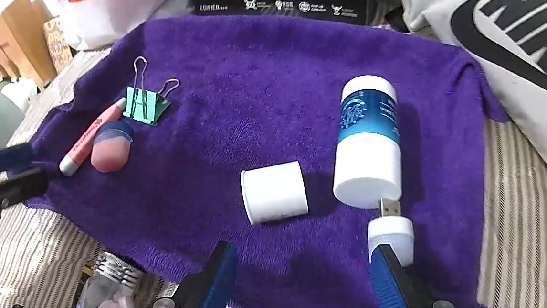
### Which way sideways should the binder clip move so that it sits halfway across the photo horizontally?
right

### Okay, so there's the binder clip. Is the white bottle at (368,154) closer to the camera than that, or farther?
closer

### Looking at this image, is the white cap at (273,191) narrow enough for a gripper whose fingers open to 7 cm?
yep

